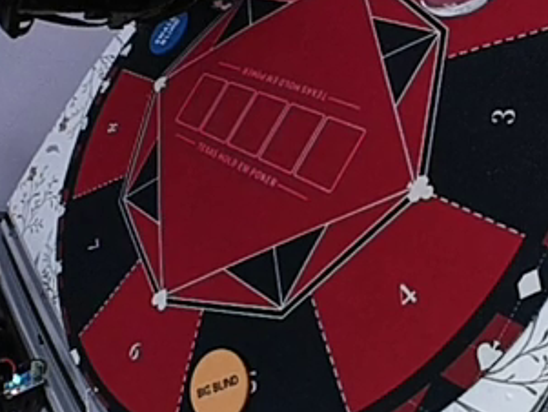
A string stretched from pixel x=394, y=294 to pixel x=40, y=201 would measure 41.9 centimetres.
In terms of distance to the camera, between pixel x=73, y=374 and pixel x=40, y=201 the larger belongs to pixel x=40, y=201.
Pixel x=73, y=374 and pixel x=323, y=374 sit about 24.5 centimetres from each other.
